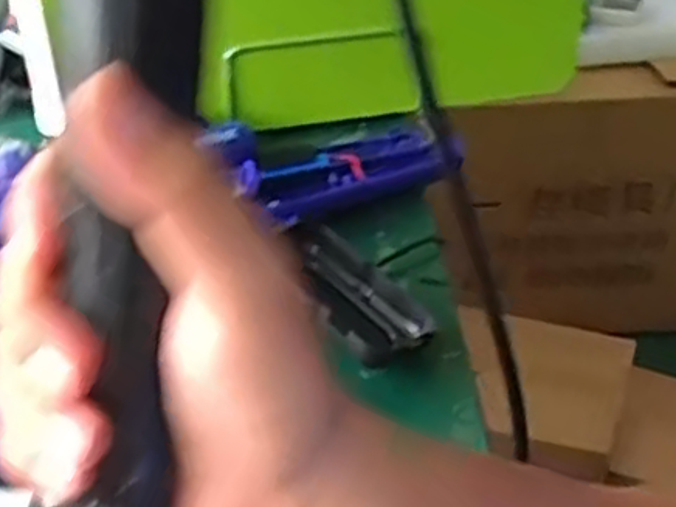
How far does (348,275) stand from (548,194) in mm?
942

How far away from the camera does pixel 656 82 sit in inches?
54.62

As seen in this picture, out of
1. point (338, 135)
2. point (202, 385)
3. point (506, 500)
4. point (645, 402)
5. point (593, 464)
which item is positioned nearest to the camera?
point (202, 385)

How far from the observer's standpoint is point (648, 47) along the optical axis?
1481 millimetres

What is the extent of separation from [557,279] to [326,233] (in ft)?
3.332

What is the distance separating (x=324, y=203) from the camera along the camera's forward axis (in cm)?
65.7

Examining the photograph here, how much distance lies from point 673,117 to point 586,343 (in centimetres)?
34.5

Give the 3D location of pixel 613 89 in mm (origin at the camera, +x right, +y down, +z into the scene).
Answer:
(375, -225, 1375)

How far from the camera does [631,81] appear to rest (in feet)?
4.543

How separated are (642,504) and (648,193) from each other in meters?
1.176

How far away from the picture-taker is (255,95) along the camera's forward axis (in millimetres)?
734

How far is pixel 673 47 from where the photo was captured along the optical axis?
1474mm

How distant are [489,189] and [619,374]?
330 mm

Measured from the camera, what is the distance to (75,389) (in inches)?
9.40

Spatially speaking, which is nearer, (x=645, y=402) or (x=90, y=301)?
(x=90, y=301)

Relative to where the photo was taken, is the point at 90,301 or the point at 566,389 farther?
the point at 566,389

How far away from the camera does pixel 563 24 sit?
1181 mm

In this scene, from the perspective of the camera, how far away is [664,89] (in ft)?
4.532

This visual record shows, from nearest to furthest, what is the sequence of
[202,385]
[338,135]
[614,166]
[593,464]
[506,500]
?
1. [202,385]
2. [506,500]
3. [338,135]
4. [593,464]
5. [614,166]

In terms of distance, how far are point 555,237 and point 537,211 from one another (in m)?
0.056

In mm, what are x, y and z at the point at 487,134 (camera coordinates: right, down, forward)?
(210, -169, 1409)

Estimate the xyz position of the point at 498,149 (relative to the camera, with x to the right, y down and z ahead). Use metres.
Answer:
(0.226, -0.147, 1.411)

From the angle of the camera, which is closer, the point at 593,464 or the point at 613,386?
the point at 593,464
